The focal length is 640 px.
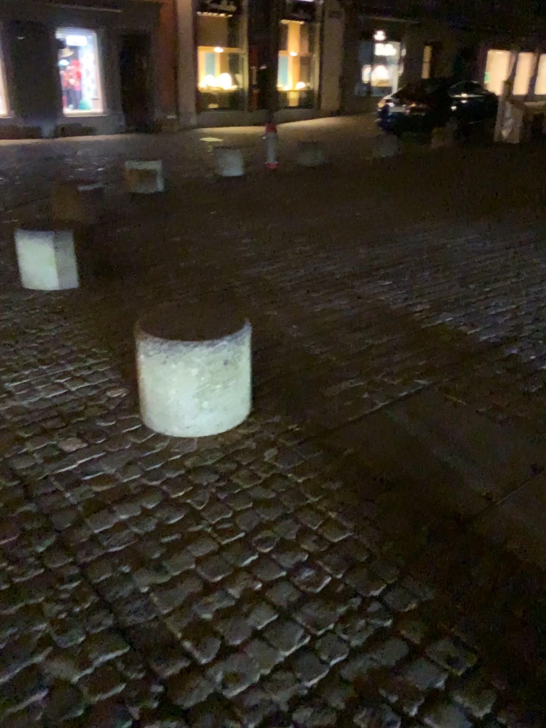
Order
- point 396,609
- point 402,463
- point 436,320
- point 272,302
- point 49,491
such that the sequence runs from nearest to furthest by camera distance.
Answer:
point 396,609 → point 49,491 → point 402,463 → point 436,320 → point 272,302

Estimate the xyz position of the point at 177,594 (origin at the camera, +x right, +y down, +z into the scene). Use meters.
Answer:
(-0.27, 0.66, 1.84)

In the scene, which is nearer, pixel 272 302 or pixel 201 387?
pixel 201 387

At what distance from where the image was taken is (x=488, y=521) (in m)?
2.13

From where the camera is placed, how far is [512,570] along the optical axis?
6.34 ft

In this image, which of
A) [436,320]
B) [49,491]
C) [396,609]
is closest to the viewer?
[396,609]

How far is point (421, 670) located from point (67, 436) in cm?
165

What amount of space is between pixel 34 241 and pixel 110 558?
9.76ft

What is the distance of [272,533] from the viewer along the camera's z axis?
2.07 meters

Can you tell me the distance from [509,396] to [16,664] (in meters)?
2.27

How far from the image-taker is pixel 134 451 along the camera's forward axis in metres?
2.52

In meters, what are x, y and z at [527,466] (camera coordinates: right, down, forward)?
(0.96, 0.39, 2.43)

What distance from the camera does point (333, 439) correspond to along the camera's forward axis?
2608mm

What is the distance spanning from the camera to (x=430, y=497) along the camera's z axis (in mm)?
2257

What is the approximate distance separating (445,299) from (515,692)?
295 centimetres

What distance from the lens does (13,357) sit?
3344 mm

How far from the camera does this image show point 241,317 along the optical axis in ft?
12.4

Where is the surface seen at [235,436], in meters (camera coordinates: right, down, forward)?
(-0.15, 0.30, 2.62)

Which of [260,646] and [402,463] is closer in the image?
[260,646]

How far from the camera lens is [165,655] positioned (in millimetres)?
1646

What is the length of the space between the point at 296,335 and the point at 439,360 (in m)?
0.79

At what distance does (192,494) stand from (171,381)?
18.4 inches
